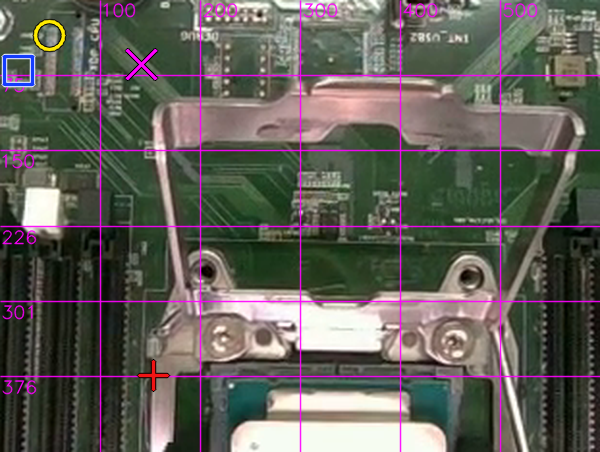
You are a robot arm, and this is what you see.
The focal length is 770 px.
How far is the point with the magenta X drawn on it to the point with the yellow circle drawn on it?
0.8 inches
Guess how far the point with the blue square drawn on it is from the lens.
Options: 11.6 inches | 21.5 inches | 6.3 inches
6.3 inches
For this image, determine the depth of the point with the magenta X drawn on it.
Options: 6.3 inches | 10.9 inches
6.3 inches
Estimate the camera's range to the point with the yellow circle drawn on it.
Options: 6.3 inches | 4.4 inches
6.3 inches
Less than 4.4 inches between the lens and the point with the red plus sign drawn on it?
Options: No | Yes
No
